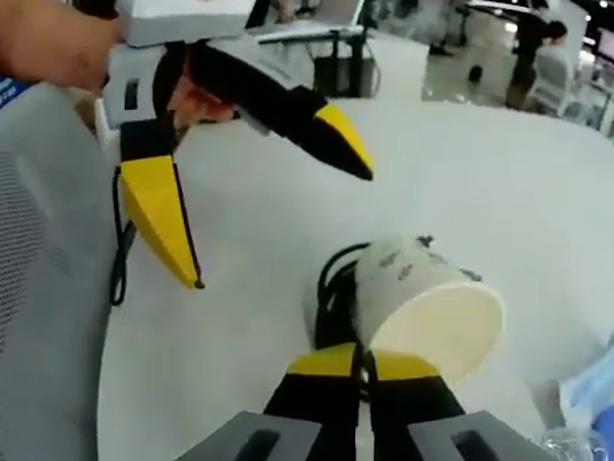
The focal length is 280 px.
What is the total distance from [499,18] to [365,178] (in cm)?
524.3

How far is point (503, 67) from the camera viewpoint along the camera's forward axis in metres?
3.087

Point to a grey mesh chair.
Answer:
[7,308]

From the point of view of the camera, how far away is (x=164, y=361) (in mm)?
165

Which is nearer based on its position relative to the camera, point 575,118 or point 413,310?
point 413,310

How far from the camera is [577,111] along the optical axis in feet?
5.320

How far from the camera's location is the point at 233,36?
14.5 cm

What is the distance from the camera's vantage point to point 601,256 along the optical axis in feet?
0.628

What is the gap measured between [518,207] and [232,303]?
1.026 ft

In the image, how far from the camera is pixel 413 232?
24.2 cm

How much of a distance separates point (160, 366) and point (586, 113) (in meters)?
3.444

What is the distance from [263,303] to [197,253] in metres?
0.080

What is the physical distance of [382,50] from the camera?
5.106 ft

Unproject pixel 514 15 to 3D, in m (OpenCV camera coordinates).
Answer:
(3.096, -3.521, 2.640)

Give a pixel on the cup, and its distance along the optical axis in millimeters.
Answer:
(435, 306), 105 millimeters

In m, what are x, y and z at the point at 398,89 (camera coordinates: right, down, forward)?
(0.606, -0.993, 1.735)

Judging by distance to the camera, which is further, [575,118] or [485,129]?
[575,118]

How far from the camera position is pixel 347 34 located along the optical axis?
0.483 metres

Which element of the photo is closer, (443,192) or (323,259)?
(323,259)

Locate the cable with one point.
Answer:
(329, 296)
